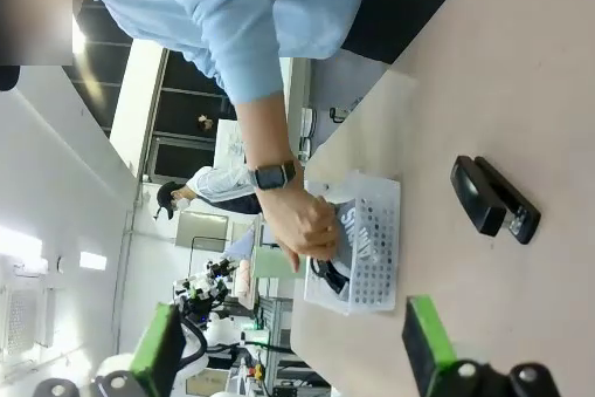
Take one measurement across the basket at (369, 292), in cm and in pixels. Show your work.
True span: about 20.4 cm
Edges: (350, 313), (354, 172)
Apparent span = sqrt((354 - 350)^2 + (313 - 172)^2) = 141 px
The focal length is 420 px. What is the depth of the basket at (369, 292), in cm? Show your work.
Distance from the camera = focal length * true span / apparent span = 420 * 20.4 / 141 = 60.8 cm
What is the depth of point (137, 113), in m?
5.76
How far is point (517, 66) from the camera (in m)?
0.36
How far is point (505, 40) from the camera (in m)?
0.38
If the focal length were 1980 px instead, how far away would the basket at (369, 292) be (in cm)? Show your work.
Distance from the camera = focal length * true span / apparent span = 1980 * 20.4 / 141 = 286.5 cm
